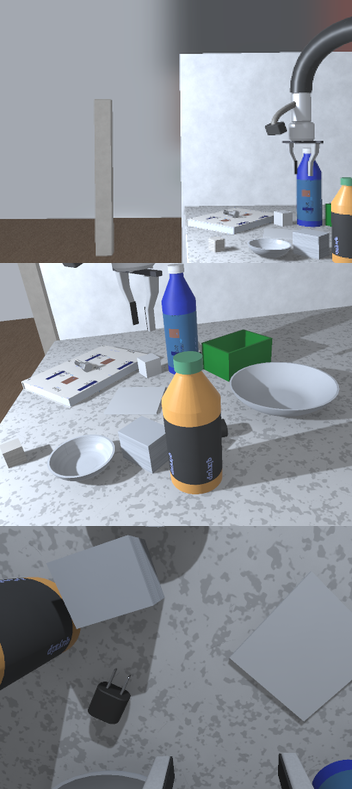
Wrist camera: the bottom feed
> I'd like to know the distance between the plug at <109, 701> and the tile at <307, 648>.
0.172 metres
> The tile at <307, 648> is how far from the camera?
0.237 metres
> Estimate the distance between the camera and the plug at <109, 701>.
0.260 metres
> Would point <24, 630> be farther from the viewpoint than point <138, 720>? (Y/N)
N
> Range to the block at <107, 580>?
0.203 metres
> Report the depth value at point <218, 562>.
0.231 metres
